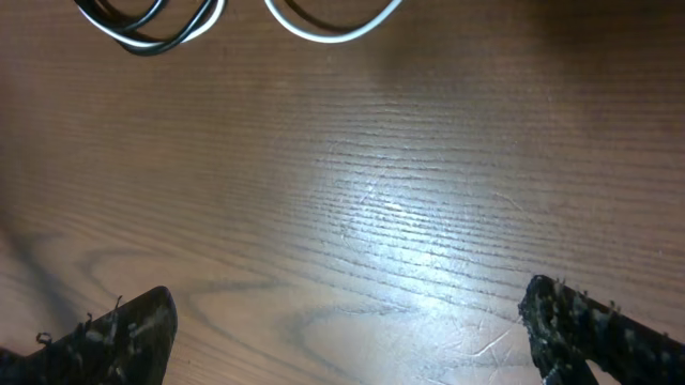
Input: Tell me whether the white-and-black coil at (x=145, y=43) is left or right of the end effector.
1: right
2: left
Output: 2: left
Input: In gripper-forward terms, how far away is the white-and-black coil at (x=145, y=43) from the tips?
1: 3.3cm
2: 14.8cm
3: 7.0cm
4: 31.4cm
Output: 2: 14.8cm
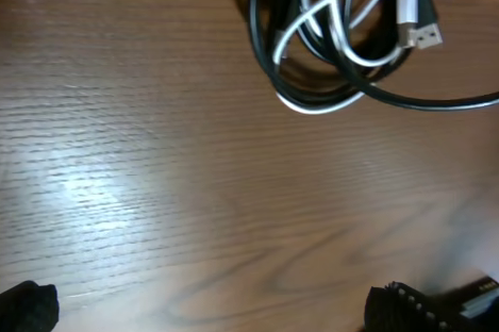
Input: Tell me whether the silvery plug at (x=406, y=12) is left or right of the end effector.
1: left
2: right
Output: 2: right
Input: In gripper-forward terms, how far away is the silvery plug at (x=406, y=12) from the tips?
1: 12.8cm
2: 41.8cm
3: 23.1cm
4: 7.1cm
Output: 1: 12.8cm
